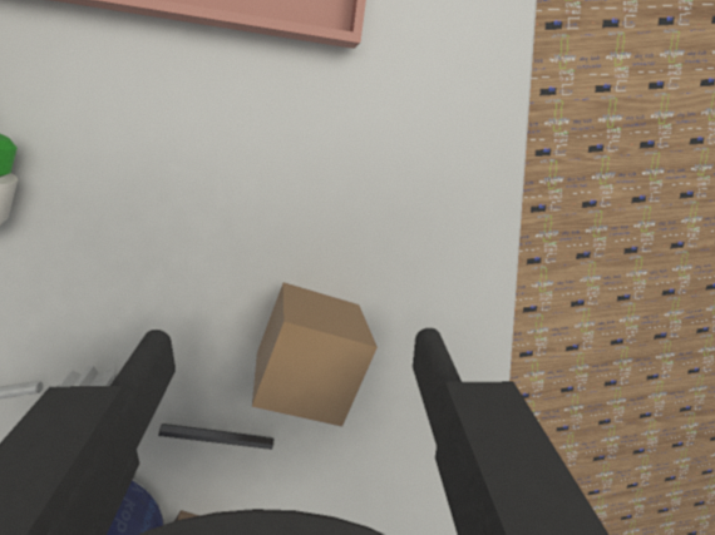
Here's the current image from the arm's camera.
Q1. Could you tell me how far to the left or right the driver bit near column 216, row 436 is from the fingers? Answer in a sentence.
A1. Seen from the wrist camera, the driver bit near column 216, row 436 is offset from the fingertips by 0.041 m left.

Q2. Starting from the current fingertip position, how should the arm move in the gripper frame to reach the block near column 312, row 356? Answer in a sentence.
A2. The fingertips will meet the block near column 312, row 356 after a gripper-frame move of 0.007 m right, 0.001 m down and 0.002 m back.

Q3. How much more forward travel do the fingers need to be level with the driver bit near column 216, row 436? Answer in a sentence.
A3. The forward offset of the driver bit near column 216, row 436 from the gripper's fingertips along the approach axis is 0.020 m.

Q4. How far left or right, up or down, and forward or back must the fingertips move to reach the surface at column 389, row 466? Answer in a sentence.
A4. Your fingertips get to the surface at column 389, row 466 if you move the hand 0.044 m right, 0.099 m down and 0.030 m forward.

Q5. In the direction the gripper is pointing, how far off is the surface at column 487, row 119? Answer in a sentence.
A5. Counting only the direction the gripper points, the surface at column 487, row 119 is ahead of the jaw tips by 0.050 m.

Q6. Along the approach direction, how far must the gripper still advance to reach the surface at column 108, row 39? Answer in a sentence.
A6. Looking down the gripper's axis, the fingertips are behind the surface at column 108, row 39 by 0.038 m.

